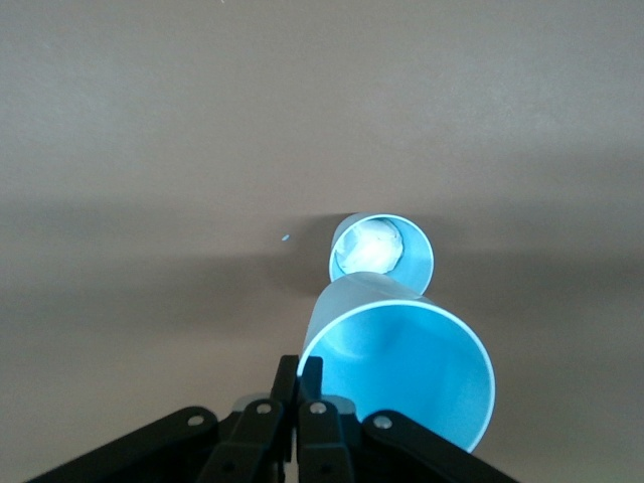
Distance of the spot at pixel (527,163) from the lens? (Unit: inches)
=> ~14.0 in.
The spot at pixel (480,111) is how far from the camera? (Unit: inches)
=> ~13.5 in.
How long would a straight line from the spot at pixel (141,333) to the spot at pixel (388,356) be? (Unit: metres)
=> ~0.256 m.
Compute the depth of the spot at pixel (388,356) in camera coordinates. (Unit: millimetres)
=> ~225 mm.
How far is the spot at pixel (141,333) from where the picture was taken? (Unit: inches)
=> ~14.5 in.
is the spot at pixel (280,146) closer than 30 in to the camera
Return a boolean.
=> True
